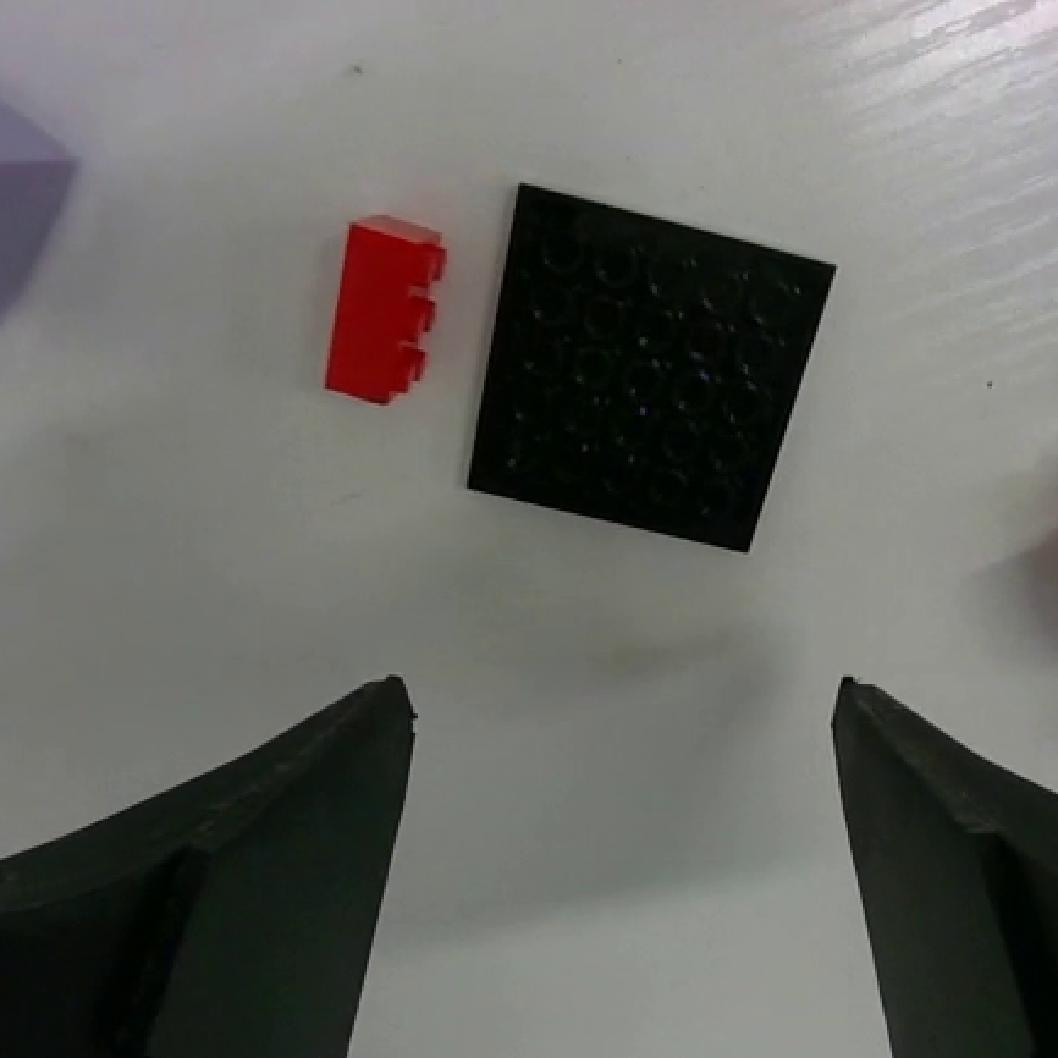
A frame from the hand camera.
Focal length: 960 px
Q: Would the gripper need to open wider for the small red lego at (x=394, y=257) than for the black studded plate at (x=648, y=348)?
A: No.
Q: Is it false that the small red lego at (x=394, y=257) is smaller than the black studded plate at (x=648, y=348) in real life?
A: No.
